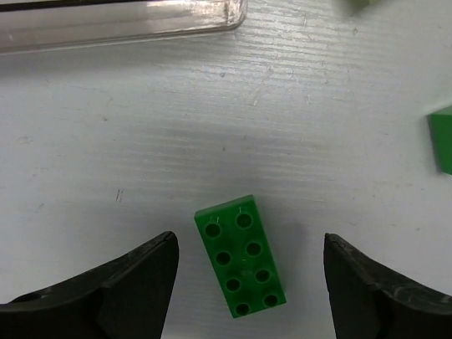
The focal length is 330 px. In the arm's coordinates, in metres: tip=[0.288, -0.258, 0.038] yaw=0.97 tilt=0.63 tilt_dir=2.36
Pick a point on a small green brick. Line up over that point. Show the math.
Small green brick: pixel (231, 229)
Going straight down, the gripper lands at: (246, 228)
Offset right in the image ~ -0.007 m
Offset up in the image ~ 0.000 m
Image right, in the arm's axes = (cos(yaw), sin(yaw)) = (cos(0.97), sin(0.97)) = (0.565, 0.825)
Image up, in the arm's axes = (-sin(yaw), cos(yaw)) = (-0.825, 0.565)
Move = offset right * image right + offset up * image up = -0.007 * (0.565, 0.825) + 0.000 * (-0.825, 0.565) = (-0.004, -0.006) m
Target = tip + move = (0.288, -0.258) + (-0.004, -0.006) = (0.284, -0.264) m
Length of the move = sqrt((-0.004)**2 + (-0.006)**2) = 0.007 m
Lined up to begin with (within 0.02 m)? 0.007 < 0.02, so yes
